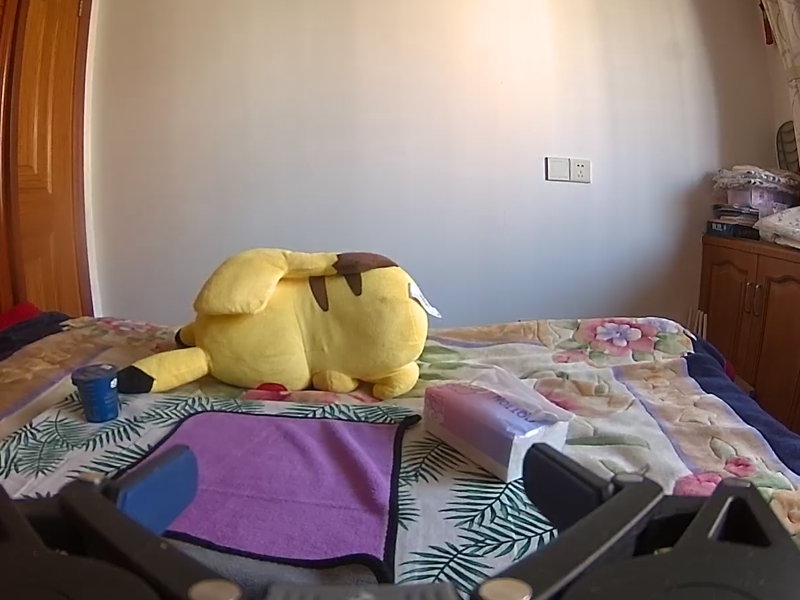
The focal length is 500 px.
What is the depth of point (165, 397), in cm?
69.2
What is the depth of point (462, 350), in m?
0.943
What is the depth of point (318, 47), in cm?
159.2
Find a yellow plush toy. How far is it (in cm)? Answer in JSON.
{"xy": [295, 320], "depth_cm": 76.7}
